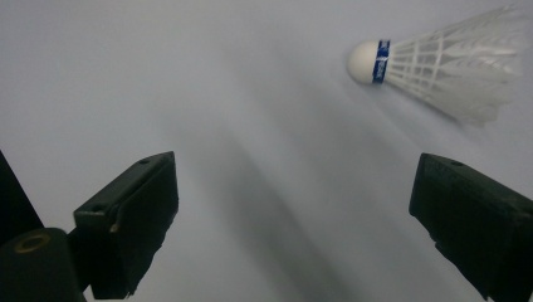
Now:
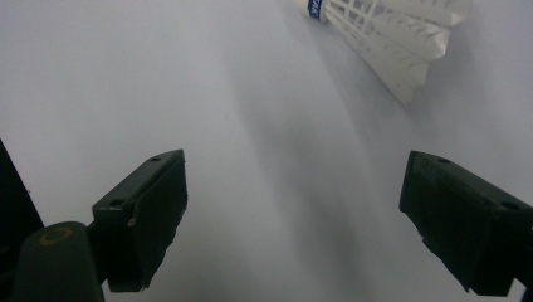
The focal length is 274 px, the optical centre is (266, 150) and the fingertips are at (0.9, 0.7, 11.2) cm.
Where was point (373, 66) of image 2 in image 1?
[442, 105]
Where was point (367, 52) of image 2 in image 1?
[438, 92]
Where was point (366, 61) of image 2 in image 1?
[433, 104]
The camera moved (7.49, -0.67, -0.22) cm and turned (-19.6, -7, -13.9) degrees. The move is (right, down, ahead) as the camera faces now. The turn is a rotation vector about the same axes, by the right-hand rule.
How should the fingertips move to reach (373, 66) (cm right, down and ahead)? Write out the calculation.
Same point in image 1: (442, 105)
Lens distortion: small
Corrected for the turn = (442, 105) rotated by (19.6, 7, 13.9) degrees = (535, 50)
Parallax in x = 535 - 373 = 162 px
Pixels from centre = 535 - 266 = 269 px
Depth = (focal length × move right - pixels from centre × move ahead) / parallax = (274 × 7.49 - 269 × (-0.22)) / 162 = (2052.26 - (-59.18)) / 162 = 2111.44 / 162 = 13.0 cm
Right of the camera = (x - centre x) × depth / focal length = (373 - 266) × 13.0 / 274 = 5.1 cm
Down from the camera = (y - centre y) × depth / focal length = (66 - 150) × 13.0 / 274 = -4.0 cm
From the fingertips = (right, down, depth) - fingertips = (5.1, -4.0, 13.0) - (0.9, 0.7, 11.2) = (4.2, -4.7, 1.8) cm
Between the fingers? no
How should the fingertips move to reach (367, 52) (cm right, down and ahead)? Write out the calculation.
Same point in image 1: (438, 92)
Lens distortion: small
Corrected for the turn = (438, 92) rotated by (19.6, 7, 13.9) degrees = (539, 32)
Parallax in x = 539 - 367 = 172 px
Pixels from centre = 539 - 266 = 273 px
Depth = (focal length × move right - pixels from centre × move ahead) / parallax = (274 × 7.49 - 273 × (-0.22)) / 172 = (2052.26 - (-60.06)) / 172 = 2112.32 / 172 = 12.3 cm
Right of the camera = (x - centre x) × depth / focal length = (367 - 266) × 12.3 / 274 = 4.5 cm
Down from the camera = (y - centre y) × depth / focal length = (52 - 150) × 12.3 / 274 = -4.4 cm
From the fingertips = (right, down, depth) - fingertips = (4.5, -4.4, 12.3) - (0.9, 0.7, 11.2) = (3.6, -5.1, 1.1) cm
Between the fingers? no
